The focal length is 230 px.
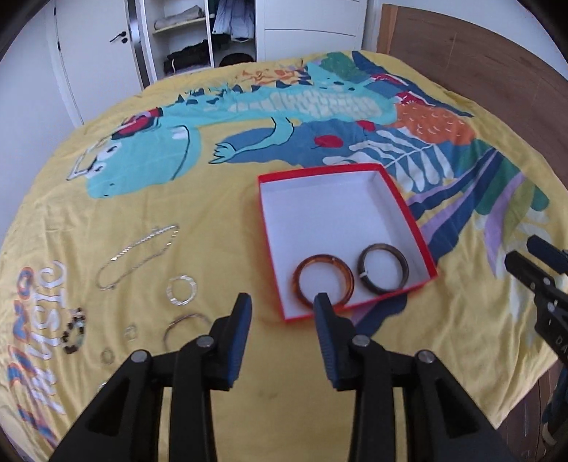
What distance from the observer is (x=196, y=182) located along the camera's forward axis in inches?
14.55

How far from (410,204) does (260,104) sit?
1.549 feet

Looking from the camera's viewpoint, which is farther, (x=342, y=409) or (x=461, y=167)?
(x=461, y=167)

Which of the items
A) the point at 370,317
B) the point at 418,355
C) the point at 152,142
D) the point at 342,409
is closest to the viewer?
the point at 418,355

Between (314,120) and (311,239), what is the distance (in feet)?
1.12

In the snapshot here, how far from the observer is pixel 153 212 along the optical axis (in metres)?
0.33

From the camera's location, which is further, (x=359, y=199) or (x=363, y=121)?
(x=363, y=121)

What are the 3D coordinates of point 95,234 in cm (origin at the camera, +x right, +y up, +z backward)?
(-35.0, -0.1, -30.7)

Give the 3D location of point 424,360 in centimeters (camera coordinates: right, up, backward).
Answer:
(5.2, -4.7, -6.0)

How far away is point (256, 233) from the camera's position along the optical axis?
309 millimetres

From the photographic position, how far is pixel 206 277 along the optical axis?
10.75 inches

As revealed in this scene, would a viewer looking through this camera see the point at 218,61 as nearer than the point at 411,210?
No

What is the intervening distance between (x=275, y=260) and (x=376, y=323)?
0.15m

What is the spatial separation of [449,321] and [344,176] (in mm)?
276

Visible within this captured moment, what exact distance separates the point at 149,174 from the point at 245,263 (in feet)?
0.98

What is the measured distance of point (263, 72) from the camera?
78.2 cm

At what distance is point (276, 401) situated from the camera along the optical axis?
0.612ft

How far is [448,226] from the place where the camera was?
310 millimetres

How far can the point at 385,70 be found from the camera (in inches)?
25.90

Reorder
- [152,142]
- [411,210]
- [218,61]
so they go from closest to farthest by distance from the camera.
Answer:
1. [411,210]
2. [152,142]
3. [218,61]

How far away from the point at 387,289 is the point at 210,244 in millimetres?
244

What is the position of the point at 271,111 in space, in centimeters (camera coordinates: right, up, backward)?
(-3.3, 31.1, -52.5)

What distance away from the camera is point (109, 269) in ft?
0.89
